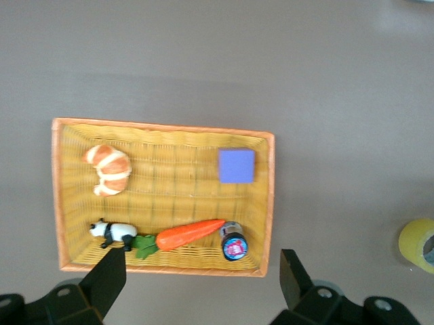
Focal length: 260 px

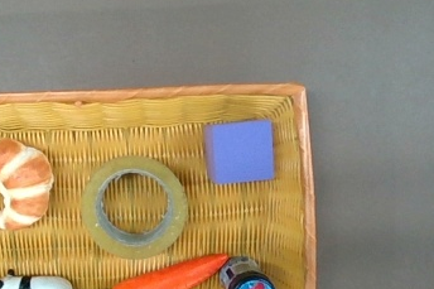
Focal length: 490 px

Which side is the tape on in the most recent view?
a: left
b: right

a

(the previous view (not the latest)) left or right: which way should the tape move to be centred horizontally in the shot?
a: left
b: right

a

